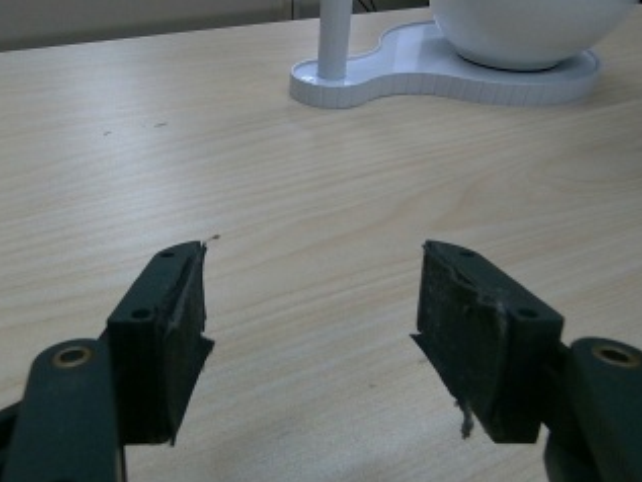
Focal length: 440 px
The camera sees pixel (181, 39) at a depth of 40.8cm.
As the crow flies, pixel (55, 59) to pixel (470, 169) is 34.4cm.
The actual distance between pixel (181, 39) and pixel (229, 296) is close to 33.9cm.
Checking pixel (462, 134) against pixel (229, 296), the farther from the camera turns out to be pixel (462, 134).
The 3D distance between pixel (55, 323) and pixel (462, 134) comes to 24.4cm.
